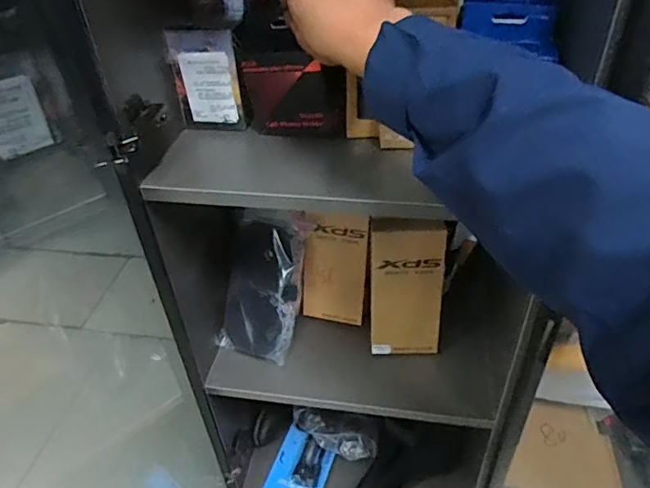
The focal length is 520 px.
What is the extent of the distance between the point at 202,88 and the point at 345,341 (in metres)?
0.40

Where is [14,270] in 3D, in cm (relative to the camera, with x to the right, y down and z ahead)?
(-88.4, 7.6, 149.0)

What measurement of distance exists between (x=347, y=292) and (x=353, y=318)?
39 millimetres

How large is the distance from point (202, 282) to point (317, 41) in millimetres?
413

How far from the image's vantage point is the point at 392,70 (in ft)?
1.17

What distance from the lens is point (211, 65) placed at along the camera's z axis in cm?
52.7

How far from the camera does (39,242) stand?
5.010 ft

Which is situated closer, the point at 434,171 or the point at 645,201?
the point at 645,201

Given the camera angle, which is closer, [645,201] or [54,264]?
[645,201]

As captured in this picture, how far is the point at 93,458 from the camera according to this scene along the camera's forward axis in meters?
0.86

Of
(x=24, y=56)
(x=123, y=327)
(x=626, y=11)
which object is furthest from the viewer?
(x=123, y=327)

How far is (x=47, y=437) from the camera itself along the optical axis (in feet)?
2.73

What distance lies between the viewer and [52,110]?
0.52 meters

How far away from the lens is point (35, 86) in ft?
1.65

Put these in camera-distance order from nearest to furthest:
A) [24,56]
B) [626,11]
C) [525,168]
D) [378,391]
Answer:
[525,168]
[626,11]
[24,56]
[378,391]

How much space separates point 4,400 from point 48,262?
83.1 cm

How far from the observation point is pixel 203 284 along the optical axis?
720 millimetres

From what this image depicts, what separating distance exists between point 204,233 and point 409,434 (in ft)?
1.70

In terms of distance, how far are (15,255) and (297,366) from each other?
1.13m

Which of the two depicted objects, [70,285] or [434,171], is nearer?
[434,171]

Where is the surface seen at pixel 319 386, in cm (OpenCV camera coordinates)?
(-0.8, 20.3, 74.9)

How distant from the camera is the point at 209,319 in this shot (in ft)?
2.41

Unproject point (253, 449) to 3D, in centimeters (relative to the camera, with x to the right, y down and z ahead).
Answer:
(-12.9, 37.1, 94.7)
